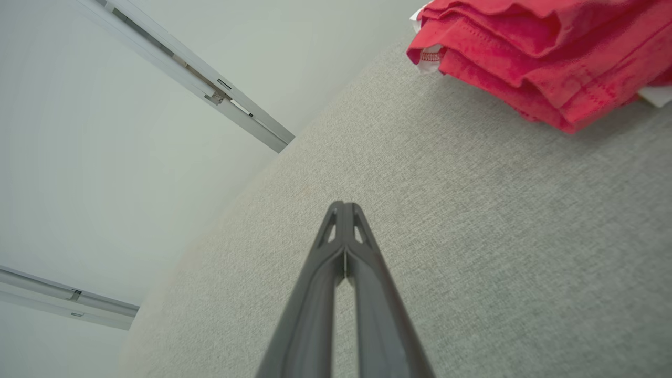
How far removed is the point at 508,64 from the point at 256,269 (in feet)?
0.876

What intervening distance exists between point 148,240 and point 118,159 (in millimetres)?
313

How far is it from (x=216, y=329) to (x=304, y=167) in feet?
0.661

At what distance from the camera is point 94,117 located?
2.048 ft

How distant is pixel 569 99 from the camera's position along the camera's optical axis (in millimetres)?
109

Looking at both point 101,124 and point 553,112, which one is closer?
point 553,112

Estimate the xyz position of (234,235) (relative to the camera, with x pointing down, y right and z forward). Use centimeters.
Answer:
(6.8, -14.0, 36.0)

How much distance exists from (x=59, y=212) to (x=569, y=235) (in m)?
1.126

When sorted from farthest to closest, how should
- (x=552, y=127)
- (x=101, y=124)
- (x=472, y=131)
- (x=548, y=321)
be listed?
1. (x=101, y=124)
2. (x=472, y=131)
3. (x=552, y=127)
4. (x=548, y=321)

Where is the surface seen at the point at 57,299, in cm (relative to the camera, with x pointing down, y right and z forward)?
(40.3, -99.6, 87.0)

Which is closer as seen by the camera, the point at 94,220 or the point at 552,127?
the point at 552,127

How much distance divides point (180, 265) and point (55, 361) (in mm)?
791

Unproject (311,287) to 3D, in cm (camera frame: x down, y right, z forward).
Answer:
(2.6, -0.6, 6.6)

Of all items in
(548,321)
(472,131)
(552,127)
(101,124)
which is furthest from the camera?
(101,124)

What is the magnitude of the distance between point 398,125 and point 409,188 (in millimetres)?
72

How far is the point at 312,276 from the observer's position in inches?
2.71

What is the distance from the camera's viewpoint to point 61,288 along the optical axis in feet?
2.983

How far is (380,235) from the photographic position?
0.183 m

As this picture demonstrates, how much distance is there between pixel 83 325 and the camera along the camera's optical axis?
88.3 cm

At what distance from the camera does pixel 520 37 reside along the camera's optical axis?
0.114 meters

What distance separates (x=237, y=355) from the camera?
8.93 inches

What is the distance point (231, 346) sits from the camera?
23.9 cm

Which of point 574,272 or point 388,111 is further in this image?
point 388,111
